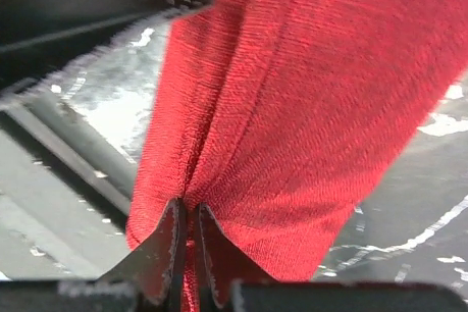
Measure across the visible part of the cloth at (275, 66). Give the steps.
Physical span ≈ 8.8 cm
Edges: (170, 42), (435, 103)
Span in the image = √((435 − 170)² + (103 − 42)²) = 272 px
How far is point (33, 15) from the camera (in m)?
0.085
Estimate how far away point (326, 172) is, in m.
0.134
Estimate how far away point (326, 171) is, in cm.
13.4
